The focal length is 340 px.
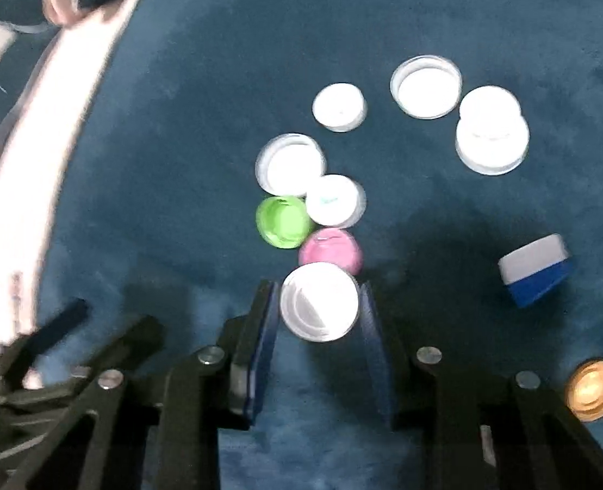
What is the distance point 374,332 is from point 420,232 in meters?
0.085

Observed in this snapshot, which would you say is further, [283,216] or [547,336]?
[283,216]

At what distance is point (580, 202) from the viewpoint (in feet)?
0.407

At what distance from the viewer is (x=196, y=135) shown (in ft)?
0.823

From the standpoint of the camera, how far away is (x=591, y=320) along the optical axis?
0.114m

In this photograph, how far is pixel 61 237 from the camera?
13.18 inches

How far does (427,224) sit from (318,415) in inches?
4.69

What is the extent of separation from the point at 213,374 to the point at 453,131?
164mm

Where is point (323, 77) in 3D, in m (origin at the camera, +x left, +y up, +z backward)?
(-0.014, 0.112, -0.205)

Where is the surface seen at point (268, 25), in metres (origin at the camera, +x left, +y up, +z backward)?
(0.030, 0.186, -0.240)

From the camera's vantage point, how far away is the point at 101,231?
291mm

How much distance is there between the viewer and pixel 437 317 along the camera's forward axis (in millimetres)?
152

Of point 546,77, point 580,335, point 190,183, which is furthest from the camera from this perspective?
point 190,183

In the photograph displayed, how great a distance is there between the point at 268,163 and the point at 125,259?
0.522 feet

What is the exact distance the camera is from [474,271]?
14.7cm

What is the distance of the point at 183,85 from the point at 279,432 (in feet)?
0.972

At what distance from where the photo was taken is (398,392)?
0.070 m

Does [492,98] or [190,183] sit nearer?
[492,98]

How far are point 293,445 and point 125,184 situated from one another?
26.5cm

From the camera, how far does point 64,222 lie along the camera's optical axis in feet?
1.107

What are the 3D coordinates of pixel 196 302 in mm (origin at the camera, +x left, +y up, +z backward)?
(73, -40, -221)

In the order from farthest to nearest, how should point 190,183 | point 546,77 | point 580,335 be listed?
point 190,183
point 546,77
point 580,335

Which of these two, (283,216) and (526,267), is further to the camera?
(283,216)
